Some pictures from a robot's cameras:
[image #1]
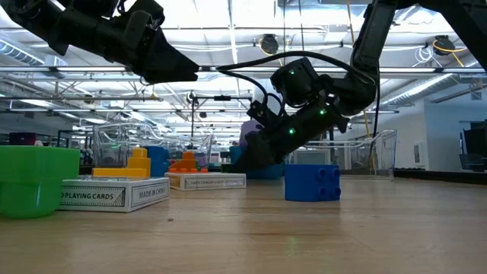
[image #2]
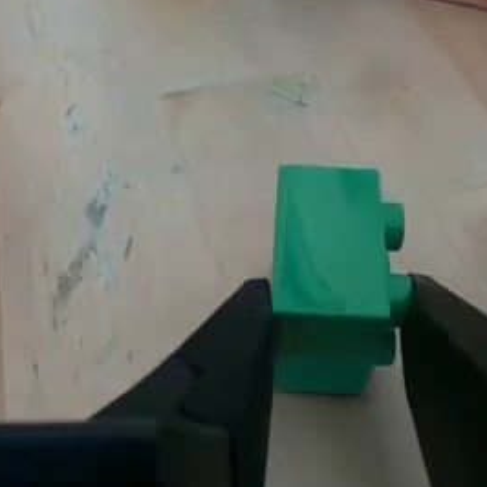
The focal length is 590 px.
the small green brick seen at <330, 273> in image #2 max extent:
4 centimeters.
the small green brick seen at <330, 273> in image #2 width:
2 centimeters.
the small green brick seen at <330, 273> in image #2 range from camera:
10 centimeters.
